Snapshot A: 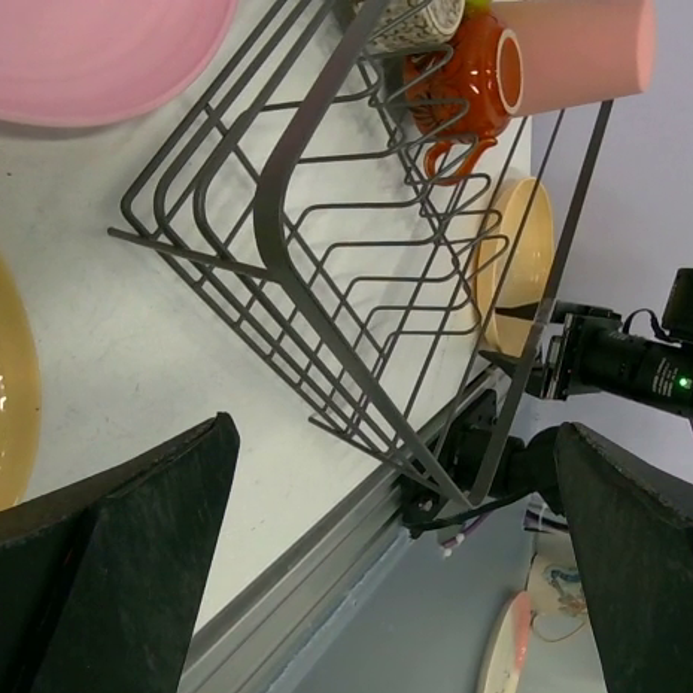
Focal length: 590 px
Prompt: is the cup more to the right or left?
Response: right

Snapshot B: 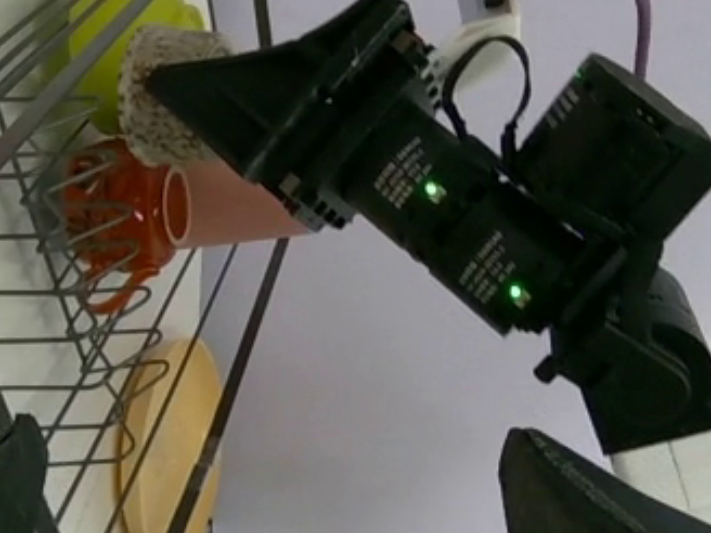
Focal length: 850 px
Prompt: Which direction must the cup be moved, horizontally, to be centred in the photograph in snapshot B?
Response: right

